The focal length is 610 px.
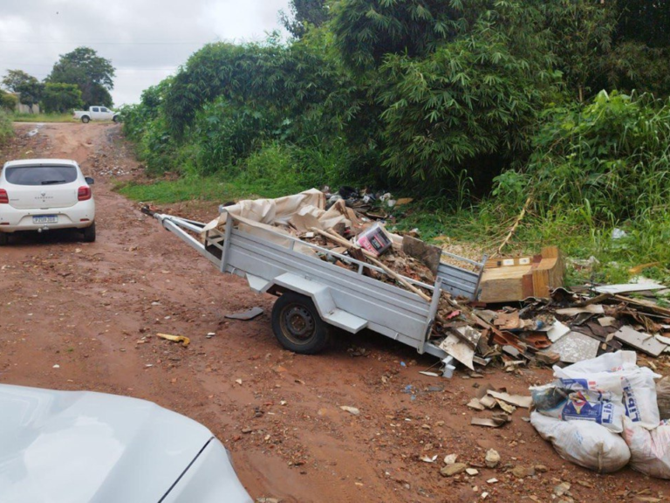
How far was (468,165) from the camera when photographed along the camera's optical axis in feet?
39.7

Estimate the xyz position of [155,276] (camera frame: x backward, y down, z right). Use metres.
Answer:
(-8.78, 0.36, -2.62)

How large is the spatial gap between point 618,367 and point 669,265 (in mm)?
3657

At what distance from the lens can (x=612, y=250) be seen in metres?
8.44

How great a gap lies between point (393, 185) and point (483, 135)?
3042mm

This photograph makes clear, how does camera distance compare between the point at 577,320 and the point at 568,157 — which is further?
the point at 568,157

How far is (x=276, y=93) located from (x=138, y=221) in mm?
4159

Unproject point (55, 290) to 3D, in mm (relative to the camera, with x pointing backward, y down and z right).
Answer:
(-7796, 508, -3657)

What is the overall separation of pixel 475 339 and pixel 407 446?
5.07 ft

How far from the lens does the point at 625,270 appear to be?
7738 millimetres

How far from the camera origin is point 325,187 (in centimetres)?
1432

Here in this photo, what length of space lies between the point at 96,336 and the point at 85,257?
3932 millimetres

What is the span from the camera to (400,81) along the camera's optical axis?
11803mm

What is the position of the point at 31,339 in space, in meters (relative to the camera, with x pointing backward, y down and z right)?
(-6.05, 0.89, -3.08)

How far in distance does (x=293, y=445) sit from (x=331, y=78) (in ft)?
34.1

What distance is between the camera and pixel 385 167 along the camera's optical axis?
539 inches

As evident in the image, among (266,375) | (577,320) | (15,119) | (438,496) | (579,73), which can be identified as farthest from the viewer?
(15,119)

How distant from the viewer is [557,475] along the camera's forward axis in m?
4.07

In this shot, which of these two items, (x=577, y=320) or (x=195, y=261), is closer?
(x=577, y=320)

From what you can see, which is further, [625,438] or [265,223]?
[265,223]

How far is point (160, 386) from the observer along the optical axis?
5082 mm

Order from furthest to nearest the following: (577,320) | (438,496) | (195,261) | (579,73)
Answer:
(579,73) → (195,261) → (577,320) → (438,496)

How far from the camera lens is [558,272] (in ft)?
23.3
